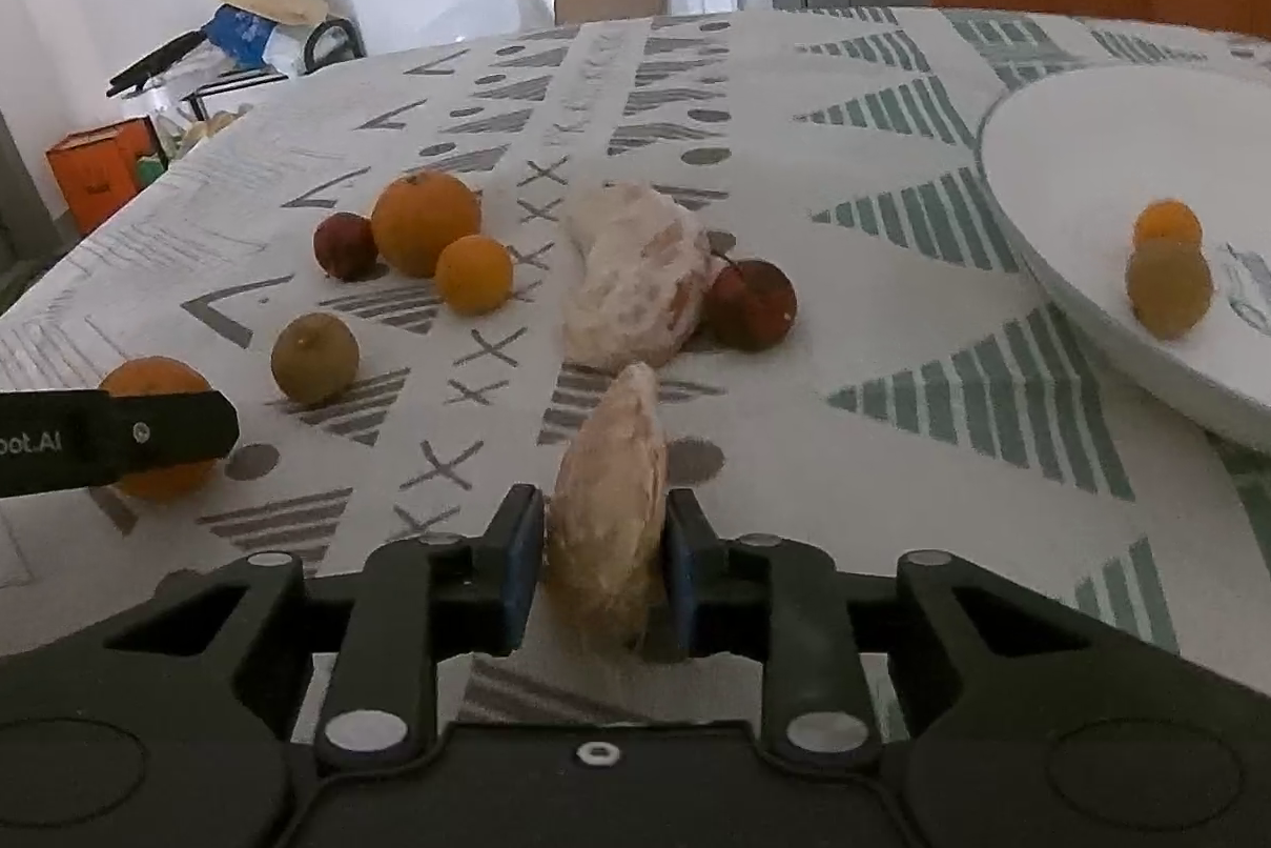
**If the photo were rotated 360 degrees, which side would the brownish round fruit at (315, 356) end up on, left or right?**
Left

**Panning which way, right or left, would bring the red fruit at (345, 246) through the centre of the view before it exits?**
Left

